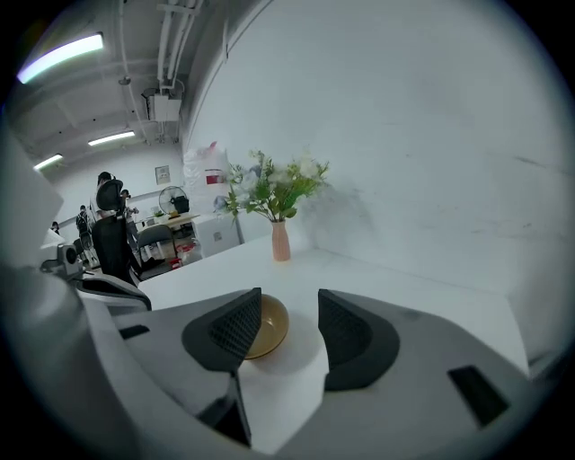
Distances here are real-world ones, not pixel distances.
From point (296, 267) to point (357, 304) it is 0.34 metres.
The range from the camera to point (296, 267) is 0.40 metres.
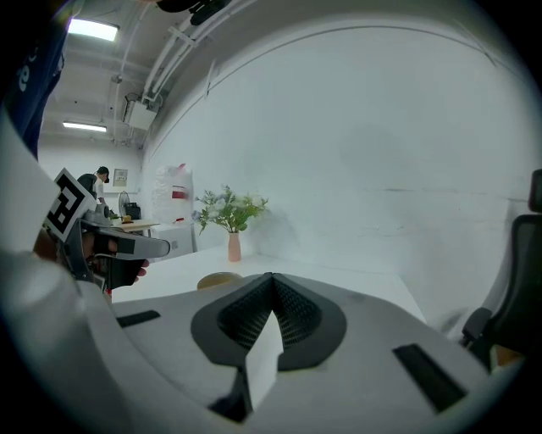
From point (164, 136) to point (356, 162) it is 2.70 metres.
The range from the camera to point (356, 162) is 0.40 metres.
